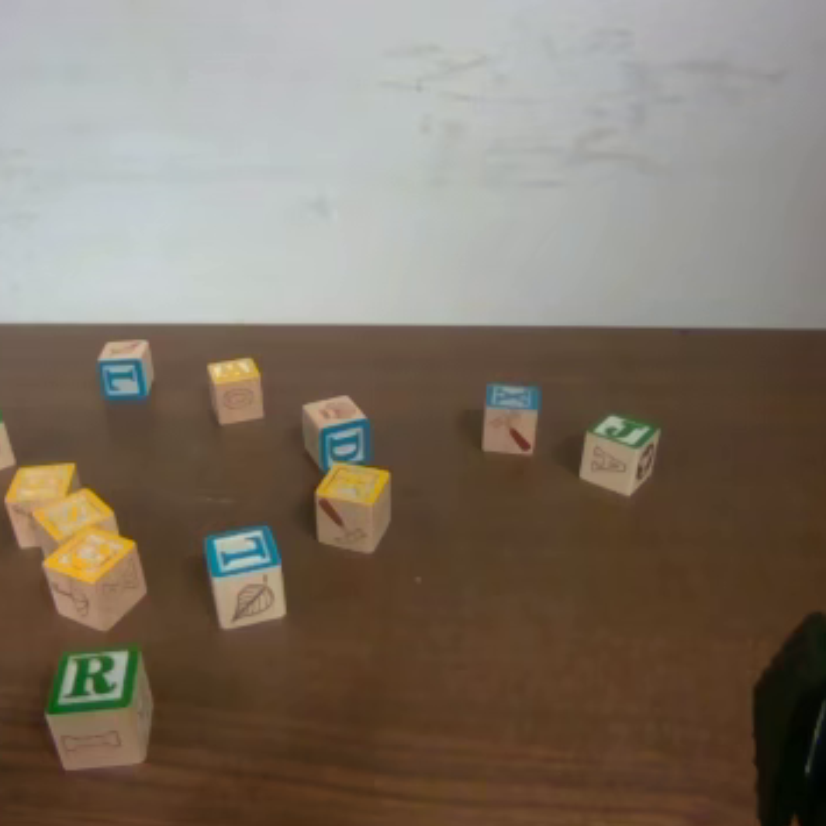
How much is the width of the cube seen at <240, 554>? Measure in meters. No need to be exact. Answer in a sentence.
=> In reality, the cube seen at <240, 554> is 0.03 meters wide.
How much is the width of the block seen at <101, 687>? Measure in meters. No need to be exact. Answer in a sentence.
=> In reality, the block seen at <101, 687> is 0.04 meters wide.
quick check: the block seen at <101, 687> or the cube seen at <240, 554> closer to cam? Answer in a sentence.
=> Looking at the block seen at <101, 687> and the cube seen at <240, 554>, what sits nearer the lens is the block.
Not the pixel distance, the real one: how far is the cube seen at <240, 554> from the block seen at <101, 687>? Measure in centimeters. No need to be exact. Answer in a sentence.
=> Measured in 3D, the distance from the cube seen at <240, 554> to the block seen at <101, 687> is 8 centimeters.
